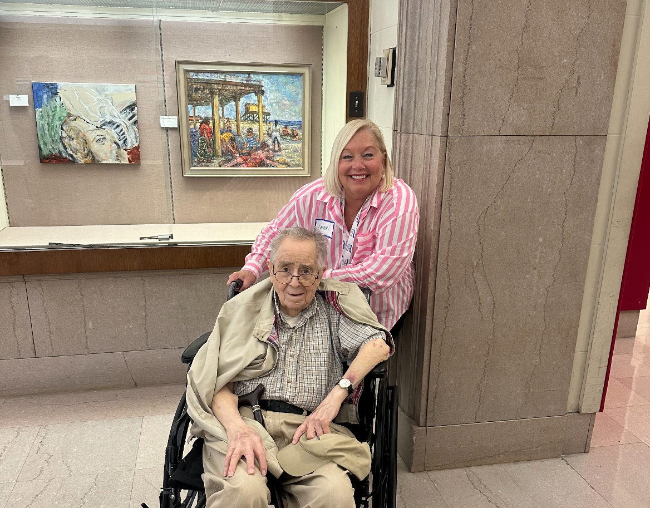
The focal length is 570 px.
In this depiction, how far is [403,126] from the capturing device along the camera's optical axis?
2533 mm

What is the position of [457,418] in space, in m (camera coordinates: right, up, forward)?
(0.60, -0.74, 2.57)

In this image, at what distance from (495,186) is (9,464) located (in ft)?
7.98

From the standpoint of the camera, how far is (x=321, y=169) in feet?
10.7

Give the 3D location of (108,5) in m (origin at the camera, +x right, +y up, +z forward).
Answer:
(-1.08, 1.24, 2.86)

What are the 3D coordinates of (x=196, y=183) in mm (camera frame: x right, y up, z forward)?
(-719, 394, 3186)

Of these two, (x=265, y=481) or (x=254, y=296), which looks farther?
(x=254, y=296)

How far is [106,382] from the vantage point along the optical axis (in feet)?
10.7

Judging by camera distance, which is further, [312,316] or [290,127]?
[290,127]

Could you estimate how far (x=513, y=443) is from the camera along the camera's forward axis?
2656 millimetres

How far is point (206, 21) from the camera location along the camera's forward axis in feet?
9.68

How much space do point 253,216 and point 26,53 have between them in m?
1.40

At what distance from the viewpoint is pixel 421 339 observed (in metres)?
2.47

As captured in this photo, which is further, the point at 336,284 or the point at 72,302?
the point at 72,302

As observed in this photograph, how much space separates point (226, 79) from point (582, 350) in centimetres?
224

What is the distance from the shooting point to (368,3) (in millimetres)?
2982

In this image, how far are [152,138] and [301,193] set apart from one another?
1078 millimetres

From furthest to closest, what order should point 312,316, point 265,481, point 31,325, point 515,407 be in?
point 31,325
point 515,407
point 312,316
point 265,481

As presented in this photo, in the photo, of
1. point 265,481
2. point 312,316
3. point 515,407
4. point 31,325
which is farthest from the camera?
point 31,325

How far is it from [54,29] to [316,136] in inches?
56.1

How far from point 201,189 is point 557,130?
1.87 m

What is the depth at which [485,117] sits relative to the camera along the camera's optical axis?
221 centimetres

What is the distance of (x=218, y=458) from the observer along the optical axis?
5.61ft
